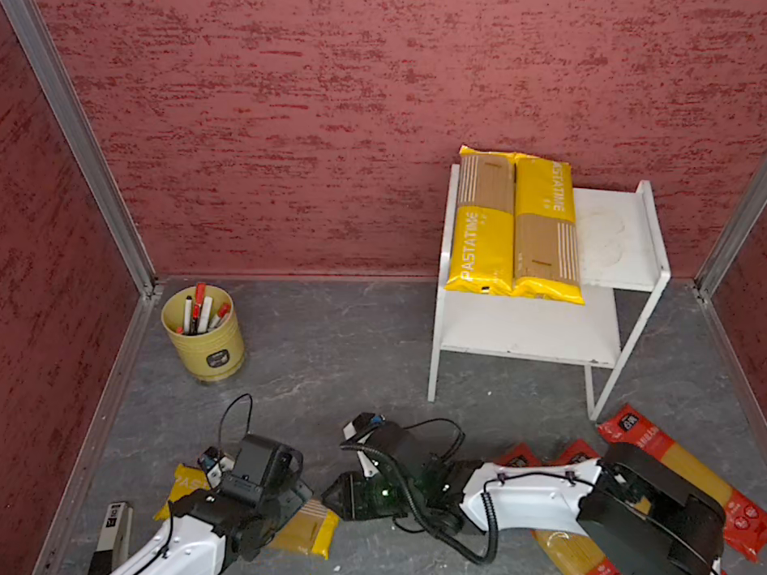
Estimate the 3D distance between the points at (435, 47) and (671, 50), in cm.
36.0
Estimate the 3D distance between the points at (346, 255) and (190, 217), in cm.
31.5
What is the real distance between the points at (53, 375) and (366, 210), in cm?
60.5
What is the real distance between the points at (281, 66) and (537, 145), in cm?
44.2
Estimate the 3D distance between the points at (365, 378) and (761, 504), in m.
0.680
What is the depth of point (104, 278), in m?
1.112
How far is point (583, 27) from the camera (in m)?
0.863
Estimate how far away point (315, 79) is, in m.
0.922
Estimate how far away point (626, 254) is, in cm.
80.8
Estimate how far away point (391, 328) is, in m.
1.153
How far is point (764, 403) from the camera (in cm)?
109.3
